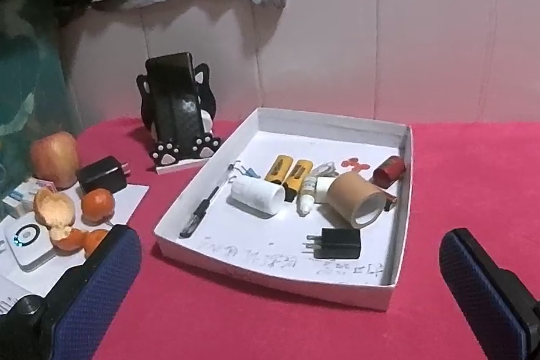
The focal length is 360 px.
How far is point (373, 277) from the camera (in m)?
0.337
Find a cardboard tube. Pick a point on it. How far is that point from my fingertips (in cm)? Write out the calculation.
Where the fingertips would meet: at (288, 228), depth ≈ 13.1 cm
Cardboard tube: at (354, 198), depth ≈ 38.3 cm
Forward = object depth - fingertip depth = 38.3 - 13.1 = 25.2 cm
Right of the fingertips ≈ 7.1 cm
Down from the fingertips ≈ 3.4 cm
Distance = √(forward² + right² + down²) = √(25.2² + 7.1² + 3.4²) = 26.4 cm
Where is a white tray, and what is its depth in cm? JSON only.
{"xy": [240, 242], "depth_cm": 38.8}
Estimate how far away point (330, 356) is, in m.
0.263
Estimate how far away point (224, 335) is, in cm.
28.5
